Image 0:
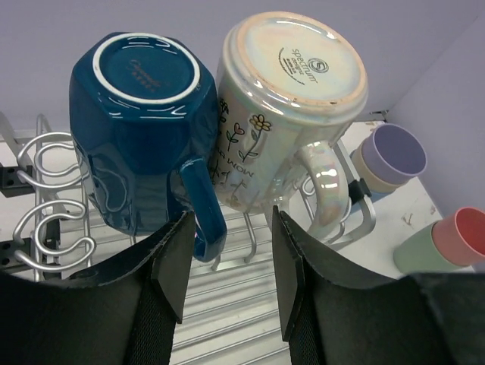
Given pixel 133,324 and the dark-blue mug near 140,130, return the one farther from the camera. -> the dark-blue mug near 140,130
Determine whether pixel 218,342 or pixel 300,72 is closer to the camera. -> pixel 300,72
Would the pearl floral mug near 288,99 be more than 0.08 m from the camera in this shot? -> yep
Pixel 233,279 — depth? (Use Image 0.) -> 0.453 m
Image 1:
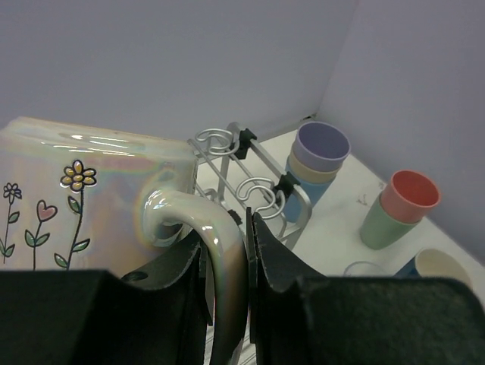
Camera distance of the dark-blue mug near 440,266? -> 0.432 m
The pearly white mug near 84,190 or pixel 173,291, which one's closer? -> pixel 173,291
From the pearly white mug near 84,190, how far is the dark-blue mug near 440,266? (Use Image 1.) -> 0.488 m
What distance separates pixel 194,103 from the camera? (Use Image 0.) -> 0.136 m
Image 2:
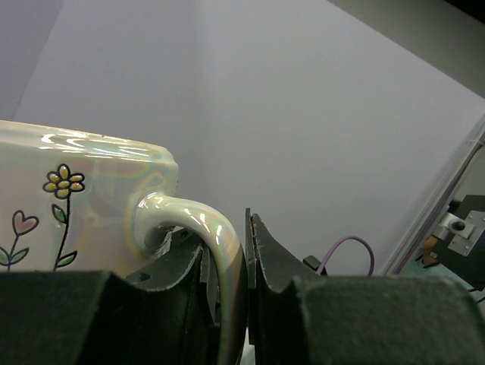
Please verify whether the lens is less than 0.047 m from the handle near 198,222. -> nope
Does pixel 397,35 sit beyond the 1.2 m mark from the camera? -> yep
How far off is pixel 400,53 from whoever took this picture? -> 0.692 m
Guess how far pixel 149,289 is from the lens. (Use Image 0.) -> 0.083 m
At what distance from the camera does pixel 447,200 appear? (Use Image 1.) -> 0.638 m
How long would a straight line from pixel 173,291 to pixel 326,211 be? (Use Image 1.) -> 0.580 m
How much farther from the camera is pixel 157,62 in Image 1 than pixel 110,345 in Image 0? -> 0.408 m
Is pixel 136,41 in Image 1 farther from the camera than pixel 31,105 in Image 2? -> nope
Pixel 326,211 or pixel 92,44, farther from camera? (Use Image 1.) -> pixel 326,211
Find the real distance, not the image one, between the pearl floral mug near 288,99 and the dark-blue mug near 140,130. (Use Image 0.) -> 0.071 m
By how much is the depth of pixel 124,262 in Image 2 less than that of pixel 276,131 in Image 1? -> 0.681 m
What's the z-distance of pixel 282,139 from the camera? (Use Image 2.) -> 0.733 m
